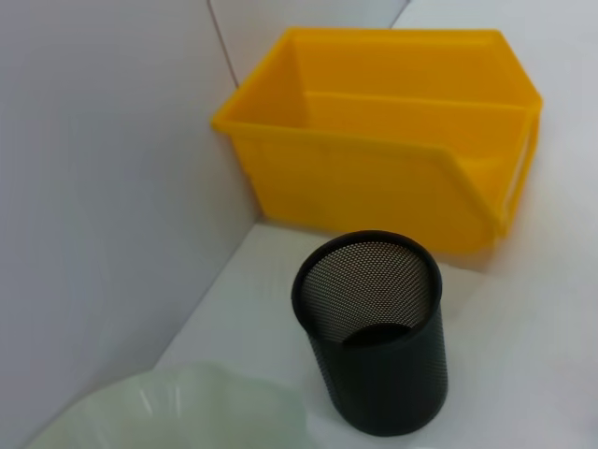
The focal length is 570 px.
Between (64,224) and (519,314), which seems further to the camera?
(519,314)

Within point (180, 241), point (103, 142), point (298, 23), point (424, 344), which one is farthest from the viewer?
point (298, 23)

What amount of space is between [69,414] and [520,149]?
14.16 inches

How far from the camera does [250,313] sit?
456 mm

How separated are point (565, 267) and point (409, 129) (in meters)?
0.18

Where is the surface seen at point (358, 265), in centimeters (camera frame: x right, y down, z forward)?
(4.2, 2.4, 35.8)

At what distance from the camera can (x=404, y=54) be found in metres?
0.47

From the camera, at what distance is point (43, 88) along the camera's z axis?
12.22 inches

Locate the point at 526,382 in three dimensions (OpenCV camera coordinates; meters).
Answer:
(0.149, 0.099, 0.366)

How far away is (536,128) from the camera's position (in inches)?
18.05

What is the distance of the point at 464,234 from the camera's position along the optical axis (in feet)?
1.36

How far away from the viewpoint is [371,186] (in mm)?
420

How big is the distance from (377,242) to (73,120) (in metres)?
0.19

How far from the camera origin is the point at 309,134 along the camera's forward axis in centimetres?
40.0

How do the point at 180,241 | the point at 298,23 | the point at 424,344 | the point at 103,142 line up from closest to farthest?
1. the point at 424,344
2. the point at 103,142
3. the point at 180,241
4. the point at 298,23

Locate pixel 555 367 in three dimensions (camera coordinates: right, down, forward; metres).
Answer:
(0.169, 0.090, 0.368)

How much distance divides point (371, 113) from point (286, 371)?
0.25m

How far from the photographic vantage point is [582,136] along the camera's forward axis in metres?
0.51

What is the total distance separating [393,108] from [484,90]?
0.260 feet

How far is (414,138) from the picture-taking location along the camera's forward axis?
51.7 cm

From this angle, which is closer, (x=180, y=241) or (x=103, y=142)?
(x=103, y=142)

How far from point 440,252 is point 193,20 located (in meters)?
0.26
